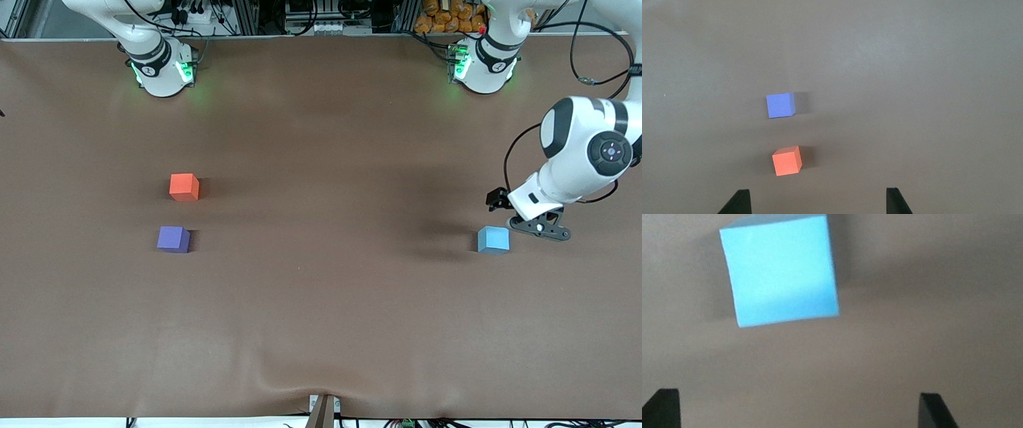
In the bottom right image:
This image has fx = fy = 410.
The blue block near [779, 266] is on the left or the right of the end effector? left
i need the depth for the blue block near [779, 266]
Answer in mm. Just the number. 237
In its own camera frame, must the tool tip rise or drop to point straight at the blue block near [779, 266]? up
